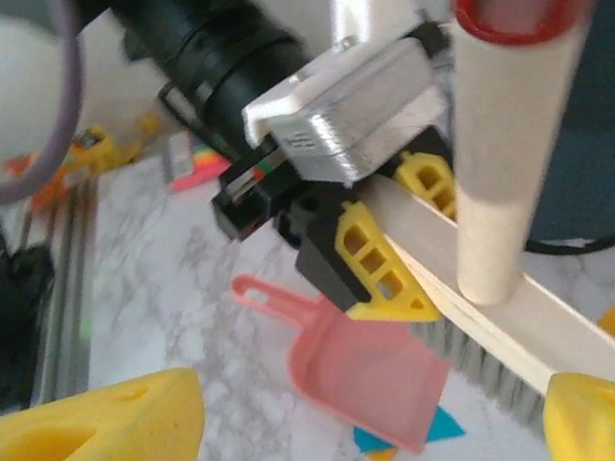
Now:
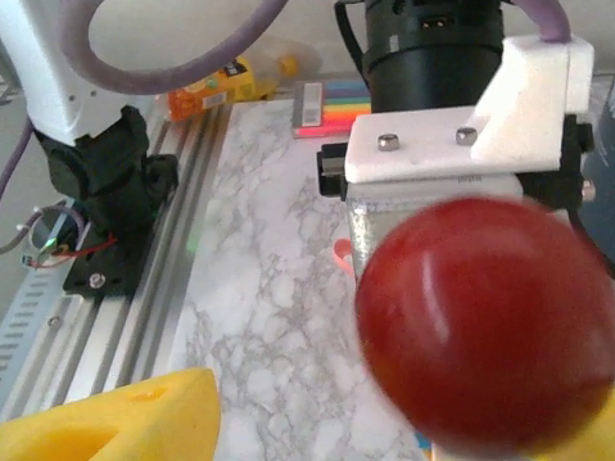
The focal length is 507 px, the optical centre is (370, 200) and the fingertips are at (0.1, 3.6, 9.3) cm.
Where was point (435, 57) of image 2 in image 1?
[251, 67]
